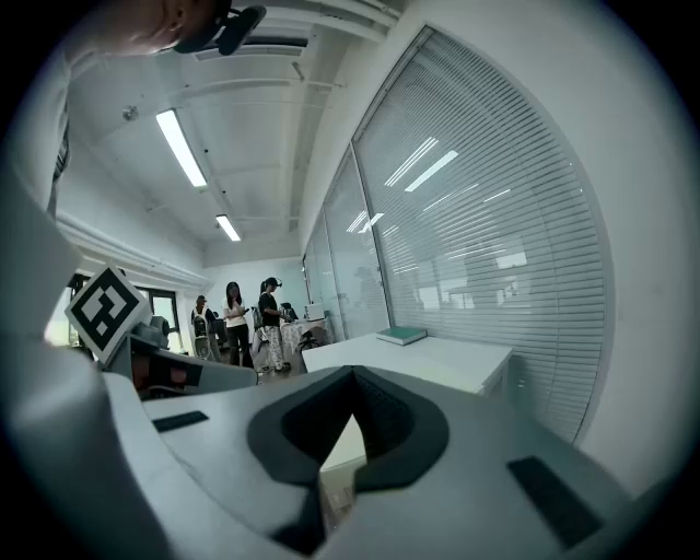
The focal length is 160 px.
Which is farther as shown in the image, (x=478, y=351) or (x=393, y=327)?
(x=393, y=327)

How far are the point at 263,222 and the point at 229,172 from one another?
6.259 feet

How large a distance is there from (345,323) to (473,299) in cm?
160.6

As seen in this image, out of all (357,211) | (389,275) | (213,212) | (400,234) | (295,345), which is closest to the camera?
(400,234)

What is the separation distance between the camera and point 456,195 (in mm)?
544

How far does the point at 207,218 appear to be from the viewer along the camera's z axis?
3.168 metres

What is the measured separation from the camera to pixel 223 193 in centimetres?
272.8

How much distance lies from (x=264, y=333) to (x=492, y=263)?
3001mm

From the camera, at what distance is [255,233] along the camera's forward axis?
4.520m

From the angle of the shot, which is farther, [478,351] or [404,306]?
[404,306]

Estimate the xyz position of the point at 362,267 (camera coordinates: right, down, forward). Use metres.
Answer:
(0.100, -0.119, 1.379)

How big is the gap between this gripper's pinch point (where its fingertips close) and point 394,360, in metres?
0.554

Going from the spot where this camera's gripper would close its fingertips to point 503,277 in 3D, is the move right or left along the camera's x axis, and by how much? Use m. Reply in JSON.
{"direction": "right", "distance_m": 0.512}

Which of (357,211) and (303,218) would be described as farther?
(303,218)

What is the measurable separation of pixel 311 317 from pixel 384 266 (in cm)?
182.0

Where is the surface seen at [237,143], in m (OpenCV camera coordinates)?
(-1.809, -2.212, 1.874)

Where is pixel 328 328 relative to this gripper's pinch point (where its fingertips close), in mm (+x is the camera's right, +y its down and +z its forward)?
(-349, 707, 2487)

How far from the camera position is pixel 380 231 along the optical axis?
1.079 m

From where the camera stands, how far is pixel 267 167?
2.561 meters

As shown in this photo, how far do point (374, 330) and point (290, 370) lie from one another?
212.6 centimetres

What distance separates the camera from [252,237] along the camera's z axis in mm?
4468

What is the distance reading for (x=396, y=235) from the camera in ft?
3.063

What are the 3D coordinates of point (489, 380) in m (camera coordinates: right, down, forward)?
(0.352, 0.250, 0.308)

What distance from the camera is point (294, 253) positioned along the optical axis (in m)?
4.725

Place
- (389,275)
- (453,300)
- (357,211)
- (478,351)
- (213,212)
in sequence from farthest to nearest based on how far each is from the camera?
(213,212), (357,211), (389,275), (453,300), (478,351)

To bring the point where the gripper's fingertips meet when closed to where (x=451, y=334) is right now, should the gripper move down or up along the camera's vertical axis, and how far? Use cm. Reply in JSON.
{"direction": "down", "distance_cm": 18.0}

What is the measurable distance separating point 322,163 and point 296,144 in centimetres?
87.0
